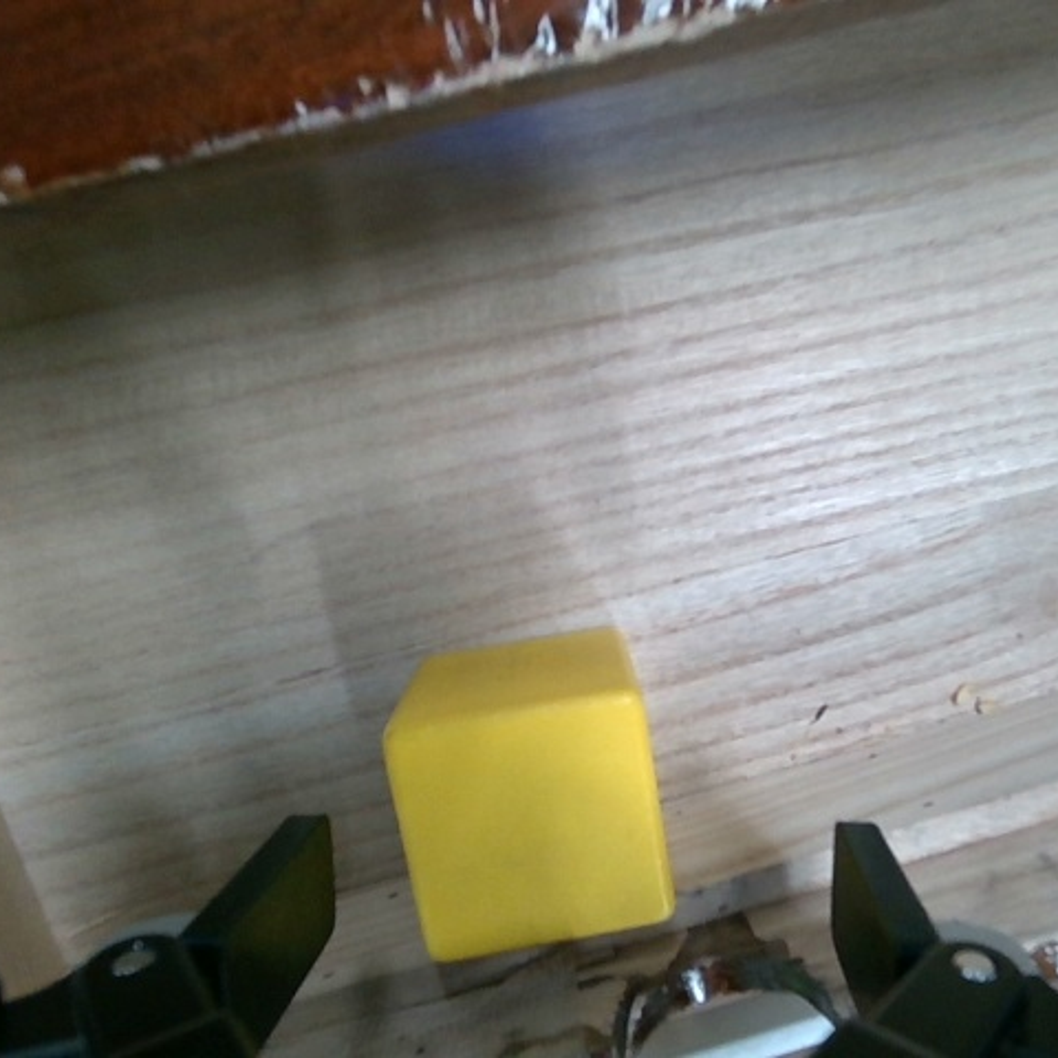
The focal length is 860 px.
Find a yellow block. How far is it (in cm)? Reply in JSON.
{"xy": [530, 792], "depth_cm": 15.4}
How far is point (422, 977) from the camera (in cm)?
17.2
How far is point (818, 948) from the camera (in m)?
0.16
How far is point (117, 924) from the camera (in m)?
0.19
